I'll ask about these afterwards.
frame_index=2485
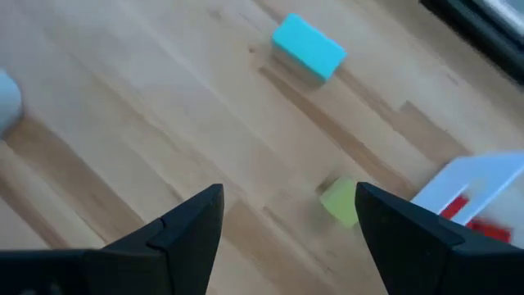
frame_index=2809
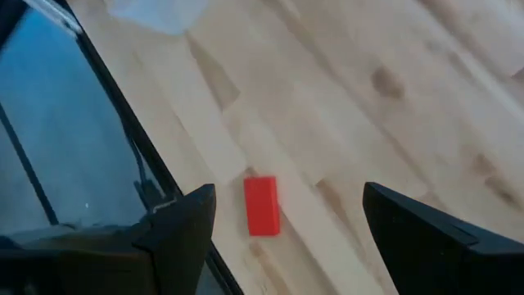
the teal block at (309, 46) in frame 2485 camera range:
22.6 centimetres
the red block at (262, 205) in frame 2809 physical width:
3.5 centimetres
